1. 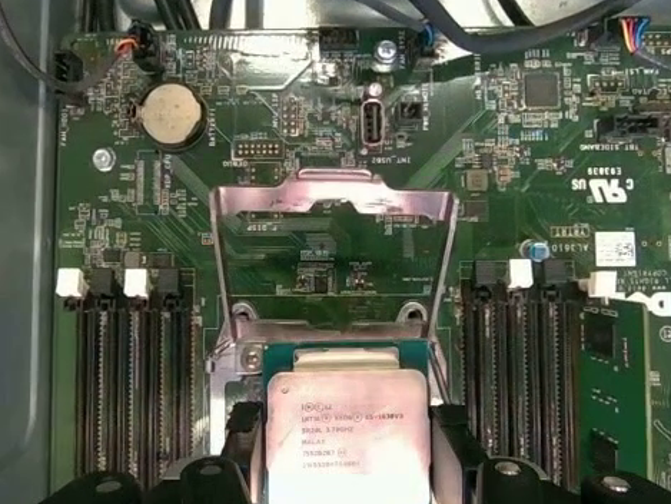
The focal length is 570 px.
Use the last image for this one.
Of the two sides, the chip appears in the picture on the right.
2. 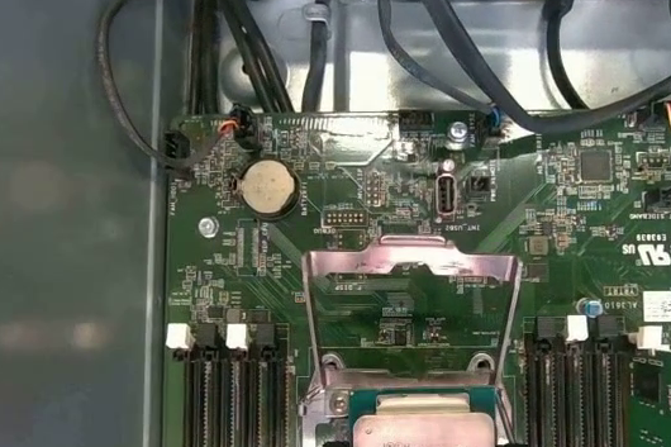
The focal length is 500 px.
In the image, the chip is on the right.
